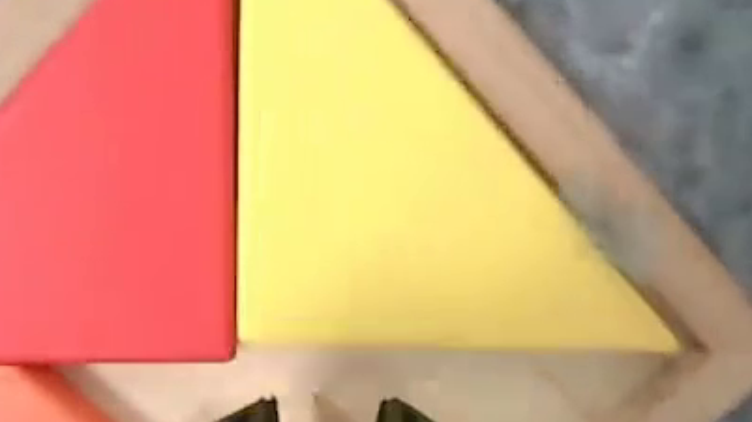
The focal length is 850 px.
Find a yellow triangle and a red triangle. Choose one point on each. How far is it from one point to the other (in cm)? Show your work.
Yellow triangle: pixel (400, 224), depth: about 13.1 cm
Red triangle: pixel (70, 239), depth: about 13.0 cm
Gap across the image: about 5.0 cm
Depth gap = 13.1 - 13.0 = 0.1 cm
Total distance = sqrt(gap across the image^2 + depth gap^2) = sqrt(5.0^2 + 0.1^2) = 5.0 cm
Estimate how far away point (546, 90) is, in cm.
12.8
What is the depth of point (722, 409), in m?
0.142
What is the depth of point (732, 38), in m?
0.133
